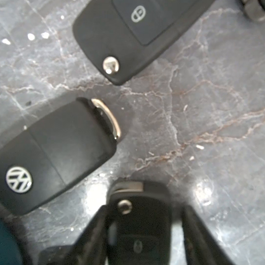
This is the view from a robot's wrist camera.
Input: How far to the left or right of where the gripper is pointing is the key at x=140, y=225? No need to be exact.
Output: 4 millimetres to the left
